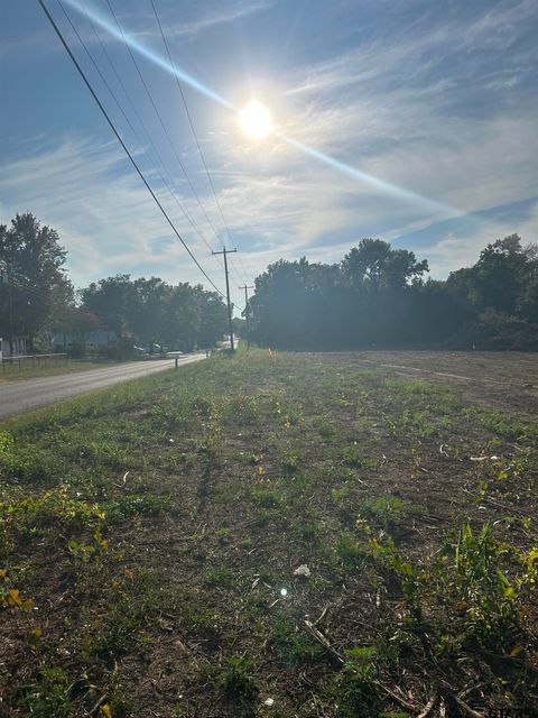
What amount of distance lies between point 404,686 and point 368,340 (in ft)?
250

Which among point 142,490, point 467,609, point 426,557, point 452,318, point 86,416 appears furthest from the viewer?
point 452,318

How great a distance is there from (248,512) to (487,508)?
2.73 m

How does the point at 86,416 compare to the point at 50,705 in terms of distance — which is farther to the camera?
the point at 86,416

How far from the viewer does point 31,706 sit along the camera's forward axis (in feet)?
9.57

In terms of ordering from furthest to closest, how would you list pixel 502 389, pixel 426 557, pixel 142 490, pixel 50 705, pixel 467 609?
pixel 502 389
pixel 142 490
pixel 426 557
pixel 467 609
pixel 50 705

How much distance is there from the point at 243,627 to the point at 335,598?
801 millimetres

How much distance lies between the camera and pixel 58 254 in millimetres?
69562

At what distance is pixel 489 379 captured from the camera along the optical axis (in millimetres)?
20734

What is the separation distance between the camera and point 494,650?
10.9 ft

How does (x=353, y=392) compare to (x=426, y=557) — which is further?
(x=353, y=392)

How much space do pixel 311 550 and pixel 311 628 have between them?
128cm

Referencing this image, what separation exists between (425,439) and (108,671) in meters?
7.50

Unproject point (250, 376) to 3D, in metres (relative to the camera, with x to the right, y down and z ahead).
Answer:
(-0.91, 0.86, 25.42)

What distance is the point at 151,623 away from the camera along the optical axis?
378cm

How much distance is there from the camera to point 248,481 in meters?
7.29

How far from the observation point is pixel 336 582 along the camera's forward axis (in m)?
4.33

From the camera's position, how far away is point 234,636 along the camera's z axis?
11.9ft

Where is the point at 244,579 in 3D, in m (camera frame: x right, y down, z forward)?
(-0.21, 1.90, 4.45)

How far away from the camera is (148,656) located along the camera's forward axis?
341 cm

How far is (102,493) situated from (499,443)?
6.55 metres

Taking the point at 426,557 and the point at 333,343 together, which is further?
the point at 333,343

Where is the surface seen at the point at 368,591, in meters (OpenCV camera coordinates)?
(0.80, 1.87, 4.15)
